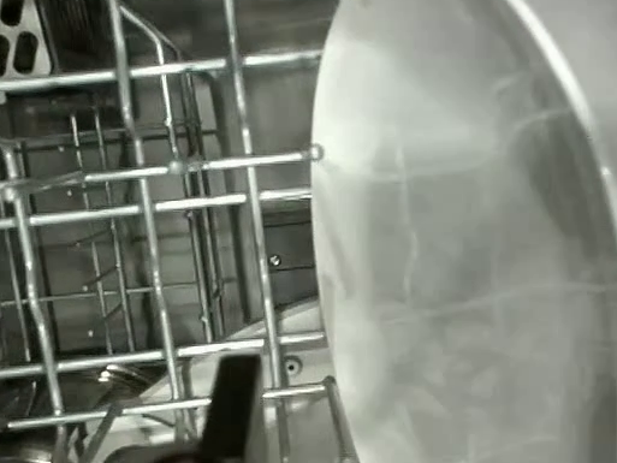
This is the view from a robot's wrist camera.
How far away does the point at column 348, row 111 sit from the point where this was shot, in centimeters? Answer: 29.7cm
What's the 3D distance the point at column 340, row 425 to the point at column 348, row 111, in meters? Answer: 0.128m
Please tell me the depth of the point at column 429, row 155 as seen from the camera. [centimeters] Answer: 26.7cm
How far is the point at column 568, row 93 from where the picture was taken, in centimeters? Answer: 17.0cm
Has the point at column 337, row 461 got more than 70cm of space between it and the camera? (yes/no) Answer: No
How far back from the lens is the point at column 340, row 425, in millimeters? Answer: 347mm
